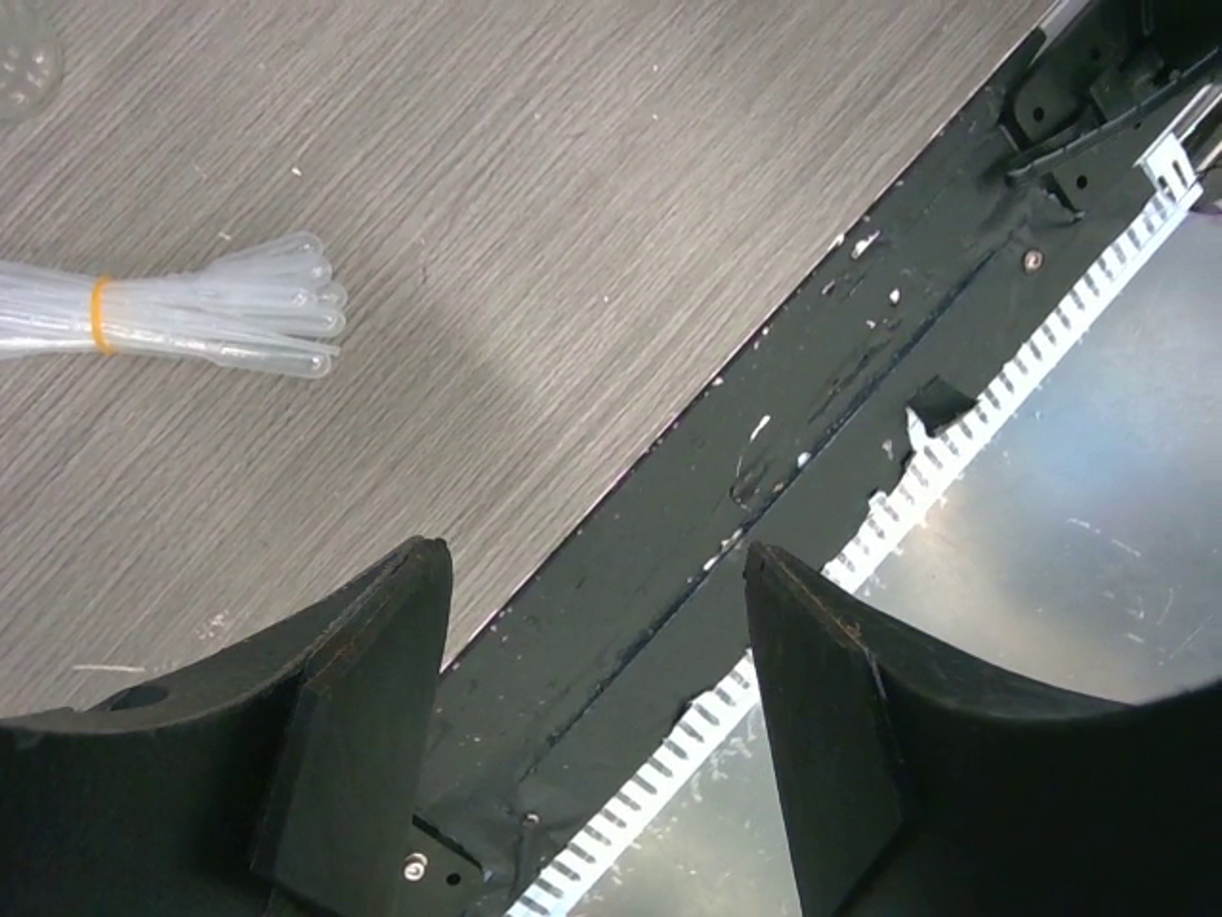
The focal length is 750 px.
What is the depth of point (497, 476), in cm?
31.0
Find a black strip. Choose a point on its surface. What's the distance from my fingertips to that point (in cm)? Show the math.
Where the fingertips would meet: pixel (595, 554), depth ~ 14.9 cm
Black strip: pixel (583, 673), depth ~ 33.6 cm
Ahead = object depth - fingertip depth = 33.6 - 14.9 = 18.7 cm
Right of the fingertips ~ -1.0 cm
Down from the fingertips ~ 7.6 cm
Straight-line distance = sqrt(ahead**2 + right**2 + down**2) = sqrt(18.7**2 + (-1.0)**2 + 7.6**2) = 20.2 cm
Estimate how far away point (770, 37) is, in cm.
30.8
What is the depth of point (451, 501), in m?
0.307
